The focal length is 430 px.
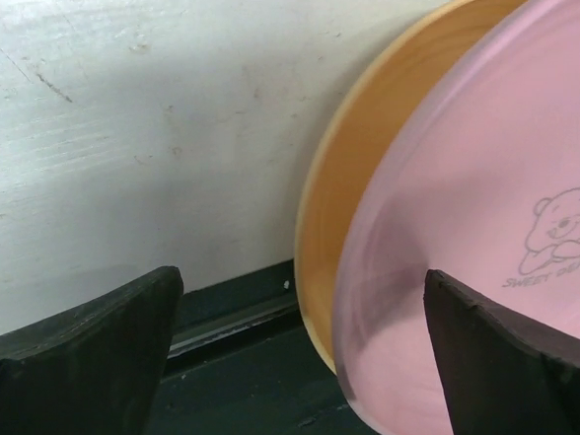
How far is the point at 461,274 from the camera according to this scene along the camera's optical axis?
0.153 meters

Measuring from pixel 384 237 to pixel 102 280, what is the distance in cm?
10.9

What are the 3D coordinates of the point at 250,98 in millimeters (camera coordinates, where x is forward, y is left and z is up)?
(162, 15, 45)

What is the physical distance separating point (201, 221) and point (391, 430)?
0.356 ft

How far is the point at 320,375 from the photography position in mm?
222

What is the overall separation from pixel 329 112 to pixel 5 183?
118mm

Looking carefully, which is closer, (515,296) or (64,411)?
(64,411)

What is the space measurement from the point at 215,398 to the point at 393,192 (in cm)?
14.2

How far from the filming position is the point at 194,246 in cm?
17.5

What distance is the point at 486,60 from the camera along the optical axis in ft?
0.350

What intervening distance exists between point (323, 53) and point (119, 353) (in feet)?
0.413

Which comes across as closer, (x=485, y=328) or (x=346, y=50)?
(x=485, y=328)

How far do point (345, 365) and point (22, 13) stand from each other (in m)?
0.146

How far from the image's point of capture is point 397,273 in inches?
5.48

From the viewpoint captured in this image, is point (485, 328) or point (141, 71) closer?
point (485, 328)

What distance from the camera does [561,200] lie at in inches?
5.82

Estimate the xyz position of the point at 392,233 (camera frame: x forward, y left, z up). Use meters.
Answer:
(0.129, -0.031, -0.005)

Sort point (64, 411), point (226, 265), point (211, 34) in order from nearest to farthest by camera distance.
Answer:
point (64, 411) → point (211, 34) → point (226, 265)

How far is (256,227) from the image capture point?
0.595ft

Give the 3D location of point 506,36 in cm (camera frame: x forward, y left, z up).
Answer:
(10.5, -5.5, 4.6)

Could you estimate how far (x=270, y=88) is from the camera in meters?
0.164

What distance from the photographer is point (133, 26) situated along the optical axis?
14.2cm

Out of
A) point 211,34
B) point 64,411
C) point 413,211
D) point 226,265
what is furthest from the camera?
point 226,265
